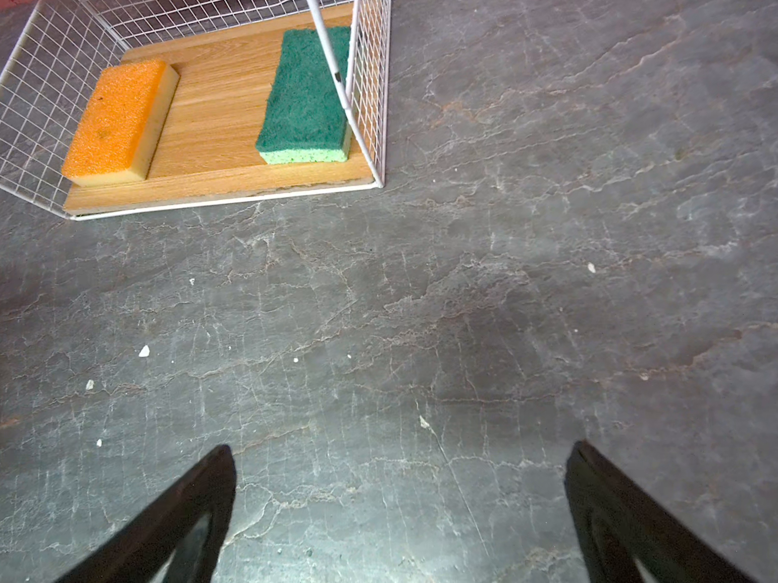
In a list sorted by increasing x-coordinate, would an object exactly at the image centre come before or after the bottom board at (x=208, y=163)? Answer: After
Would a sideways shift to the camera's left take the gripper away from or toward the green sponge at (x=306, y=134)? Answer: Toward
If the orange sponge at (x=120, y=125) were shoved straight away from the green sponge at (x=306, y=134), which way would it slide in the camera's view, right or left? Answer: Left
